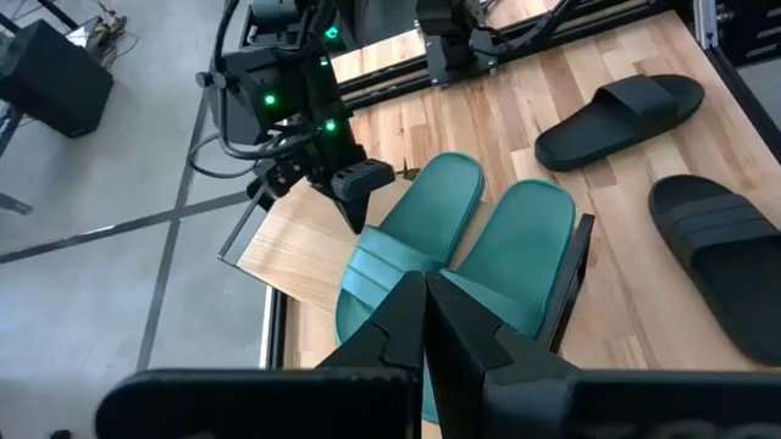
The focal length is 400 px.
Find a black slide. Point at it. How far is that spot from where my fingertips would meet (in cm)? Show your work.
Where the fingertips would meet: at (429, 292), depth ≈ 11.0 cm
Black slide: at (641, 105), depth ≈ 54.3 cm
Ahead = object depth − fingertip depth = 54.3 − 11.0 = 43.3 cm
Right of the fingertips ≈ 33.4 cm
Down from the fingertips ≈ -18.2 cm
Total distance = √(ahead² + right² + down²) = √(43.3² + 33.4² + (-18.2)²) = 57.6 cm
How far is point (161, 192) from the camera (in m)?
2.34
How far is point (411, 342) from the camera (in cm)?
6.5
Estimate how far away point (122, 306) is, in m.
2.02
